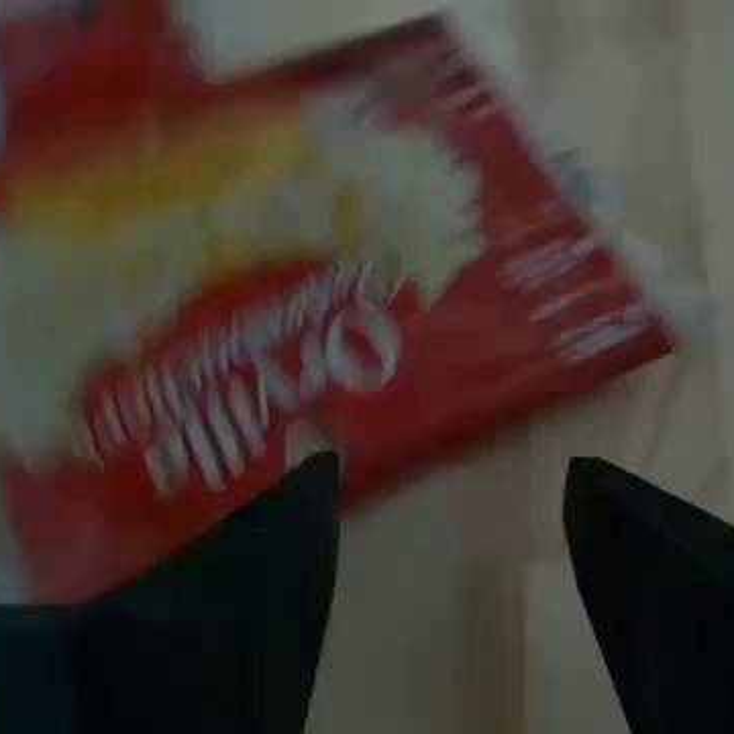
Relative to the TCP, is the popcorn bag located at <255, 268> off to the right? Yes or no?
No.
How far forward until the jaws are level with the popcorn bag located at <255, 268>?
Roughly 4.1 centimeters ahead of the tips.
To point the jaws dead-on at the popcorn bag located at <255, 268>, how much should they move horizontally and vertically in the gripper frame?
The gripper should go 4.1 centimeters left and 2.9 centimeters up.
